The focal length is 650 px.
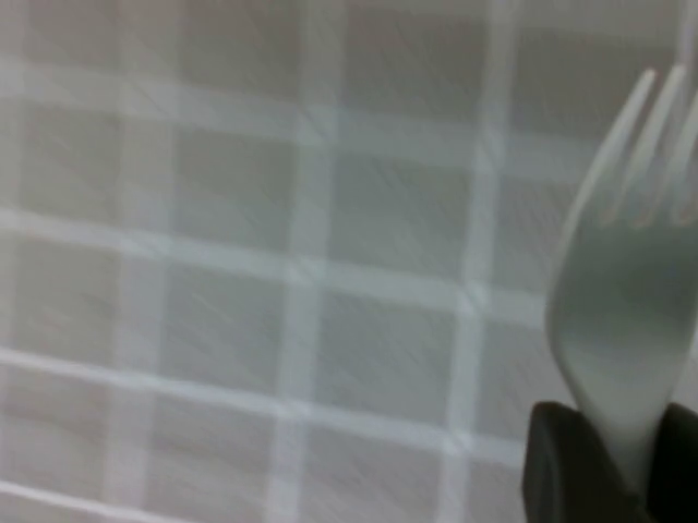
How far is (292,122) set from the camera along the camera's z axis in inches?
7.96

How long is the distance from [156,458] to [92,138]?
0.334ft

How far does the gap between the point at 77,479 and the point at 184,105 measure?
0.12m

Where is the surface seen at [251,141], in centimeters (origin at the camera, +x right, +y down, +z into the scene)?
(-2.7, -4.0, 20.3)

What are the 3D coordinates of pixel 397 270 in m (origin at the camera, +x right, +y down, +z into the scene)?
(0.018, 0.001, 0.203)

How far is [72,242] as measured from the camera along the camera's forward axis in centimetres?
20.7

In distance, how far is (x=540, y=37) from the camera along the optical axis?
0.20 meters

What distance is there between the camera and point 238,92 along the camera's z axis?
20.3cm

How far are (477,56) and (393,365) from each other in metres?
0.10

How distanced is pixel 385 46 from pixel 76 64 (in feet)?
0.31

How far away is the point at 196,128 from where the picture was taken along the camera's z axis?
0.669 ft

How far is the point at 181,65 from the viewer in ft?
0.67

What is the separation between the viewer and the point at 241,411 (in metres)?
0.21

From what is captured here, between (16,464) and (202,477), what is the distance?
5.9 cm

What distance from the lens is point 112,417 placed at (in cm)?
20.8

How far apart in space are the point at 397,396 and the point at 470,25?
115 mm

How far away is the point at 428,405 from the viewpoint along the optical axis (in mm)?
205

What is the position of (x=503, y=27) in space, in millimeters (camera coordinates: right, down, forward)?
(49, -72, 197)
